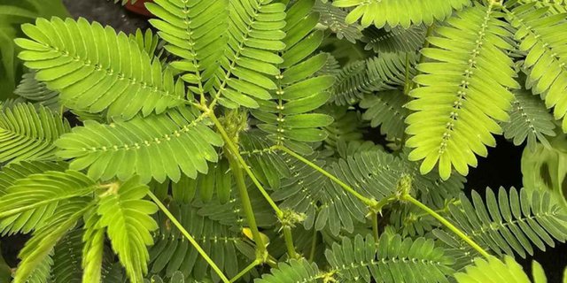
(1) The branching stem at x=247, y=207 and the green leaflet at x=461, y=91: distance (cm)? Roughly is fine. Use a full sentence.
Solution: The green leaflet at x=461, y=91 lies at a distance from the branching stem at x=247, y=207 of about 8 cm.
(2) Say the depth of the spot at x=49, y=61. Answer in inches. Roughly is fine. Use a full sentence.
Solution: The spot at x=49, y=61 appears at a camera distance of 10 in.
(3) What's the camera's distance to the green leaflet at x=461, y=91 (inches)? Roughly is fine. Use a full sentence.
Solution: The green leaflet at x=461, y=91 is at a depth of 11 in.
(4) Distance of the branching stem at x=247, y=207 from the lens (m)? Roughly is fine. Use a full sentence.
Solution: The range from the camera to the branching stem at x=247, y=207 is 0.29 m.
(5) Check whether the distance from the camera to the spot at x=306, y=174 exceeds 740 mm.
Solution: no
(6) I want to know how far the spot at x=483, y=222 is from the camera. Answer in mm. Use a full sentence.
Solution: From where the picture was taken, the spot at x=483, y=222 is about 325 mm away.
